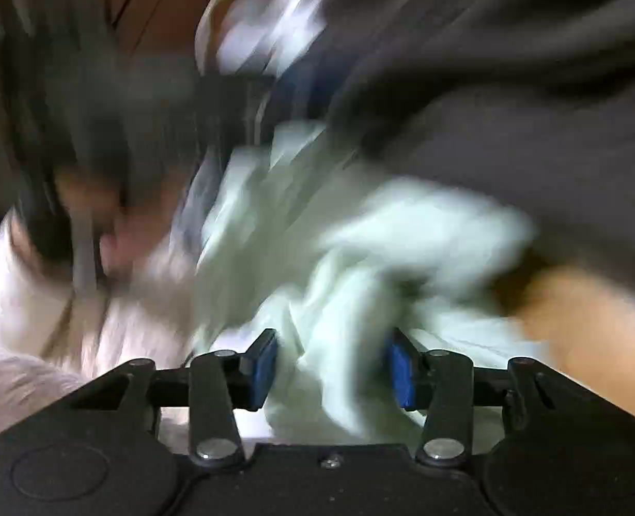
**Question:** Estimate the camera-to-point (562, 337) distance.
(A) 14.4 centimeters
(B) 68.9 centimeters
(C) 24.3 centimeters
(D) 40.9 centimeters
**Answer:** A

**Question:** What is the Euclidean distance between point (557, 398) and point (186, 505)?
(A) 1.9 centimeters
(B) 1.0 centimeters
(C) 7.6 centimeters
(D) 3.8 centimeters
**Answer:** C

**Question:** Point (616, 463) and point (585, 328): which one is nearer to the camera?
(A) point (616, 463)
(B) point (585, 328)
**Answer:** A

